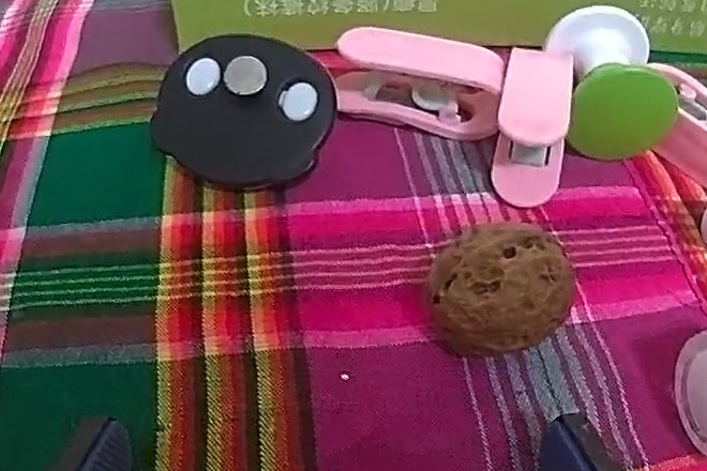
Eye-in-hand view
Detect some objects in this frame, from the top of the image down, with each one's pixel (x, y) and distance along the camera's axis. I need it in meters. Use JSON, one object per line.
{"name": "pink clip", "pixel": [432, 85], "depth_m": 0.172}
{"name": "pink clip", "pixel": [535, 108], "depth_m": 0.153}
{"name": "black round plastic part", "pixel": [273, 135], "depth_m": 0.159}

